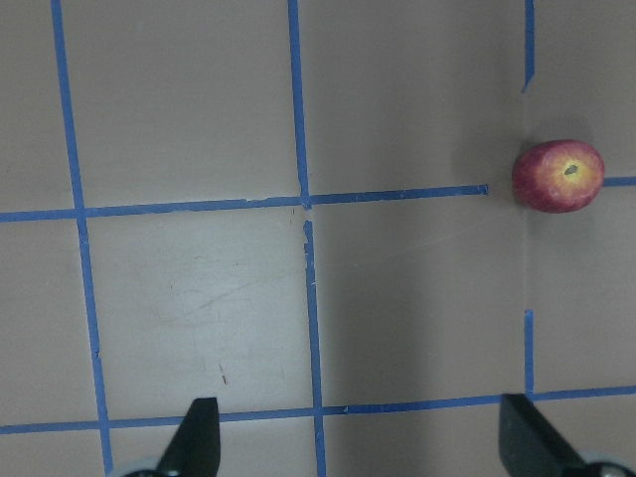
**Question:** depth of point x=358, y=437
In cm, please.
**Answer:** Approx. 52 cm.

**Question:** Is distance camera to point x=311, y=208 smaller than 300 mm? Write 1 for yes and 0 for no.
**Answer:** 0

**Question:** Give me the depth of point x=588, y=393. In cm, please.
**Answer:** Approx. 52 cm.

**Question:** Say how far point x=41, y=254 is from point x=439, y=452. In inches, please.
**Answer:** Approx. 19 in.

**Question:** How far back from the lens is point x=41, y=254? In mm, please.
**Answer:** Approx. 490 mm.

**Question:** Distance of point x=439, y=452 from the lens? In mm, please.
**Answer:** Approx. 529 mm.

